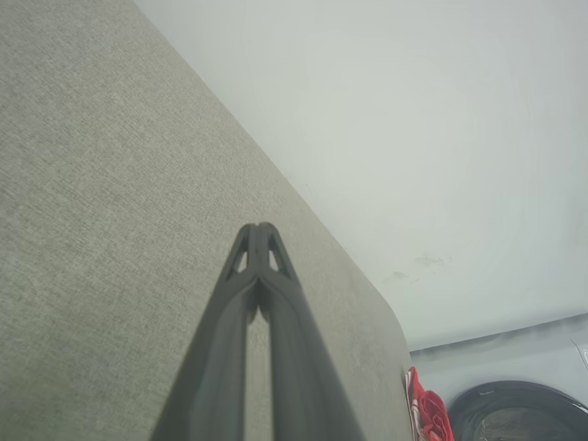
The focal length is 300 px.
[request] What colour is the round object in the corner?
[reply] The round object is black.
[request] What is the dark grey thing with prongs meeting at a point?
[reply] It is the gripper holding its fingers together.
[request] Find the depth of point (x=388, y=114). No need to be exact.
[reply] 613 millimetres
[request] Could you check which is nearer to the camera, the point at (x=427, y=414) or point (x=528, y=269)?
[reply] the point at (x=427, y=414)
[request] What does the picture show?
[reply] A grey gripper is in front of a plain grey, fabric-like surface beside a pale wall, with a red item and a round black object in the lower right corner.
